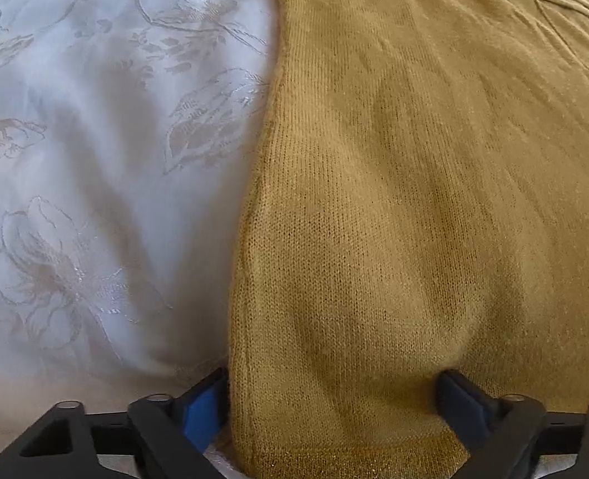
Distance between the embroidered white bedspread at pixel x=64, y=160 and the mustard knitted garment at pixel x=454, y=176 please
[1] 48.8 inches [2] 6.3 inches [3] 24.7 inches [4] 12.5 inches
2

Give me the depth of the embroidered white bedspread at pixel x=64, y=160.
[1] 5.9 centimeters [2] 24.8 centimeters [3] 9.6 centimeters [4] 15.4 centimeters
4

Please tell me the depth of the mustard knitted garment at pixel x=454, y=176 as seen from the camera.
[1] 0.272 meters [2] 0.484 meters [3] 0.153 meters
3

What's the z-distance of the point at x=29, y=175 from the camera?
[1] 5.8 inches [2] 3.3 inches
1

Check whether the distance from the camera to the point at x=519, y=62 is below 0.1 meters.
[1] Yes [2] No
2

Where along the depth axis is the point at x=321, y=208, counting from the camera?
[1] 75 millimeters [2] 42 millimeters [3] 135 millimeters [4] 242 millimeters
3

